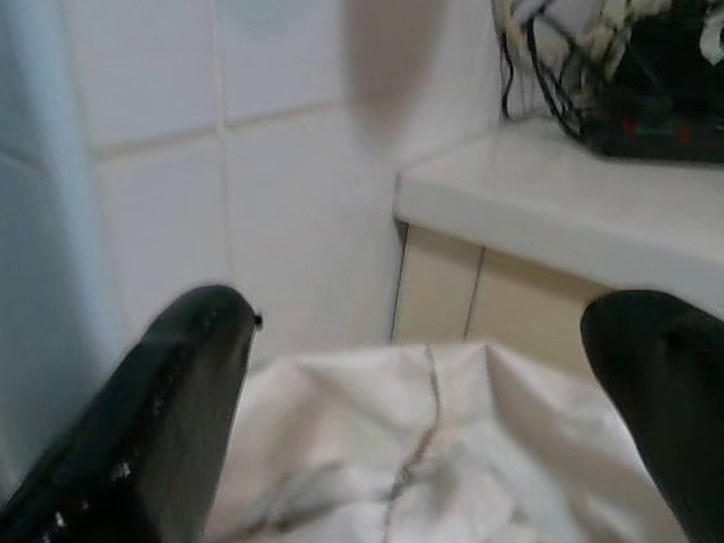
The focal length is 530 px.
(1) What's the camera's distance to the pale counter at column 590, row 216, in centimetres? Roughly is fine. Say it as you would aloud.
Solution: Thirty-two centimetres.
(2) The spot at column 159, row 128 is how far from the camera, in centimetres? Roughly is fine. Say it as you would aloud.
Solution: Eighteen centimetres.
(3) What's the camera depth reading for the tiled wall at column 264, row 166, in centimetres? Roughly is fine. Say it as you would aloud.
Solution: Twenty-four centimetres.
(4) Quick one: depth of the spot at column 565, row 249, in centimetres? Roughly is fine. Say it as you would aloud.
Solution: Thirty-two centimetres.
(5) Tell me the distance from the camera to the spot at column 155, row 262. Report lengths in centimetres. Roughly is fine. Say it as you would aloud.
Solution: Twenty centimetres.
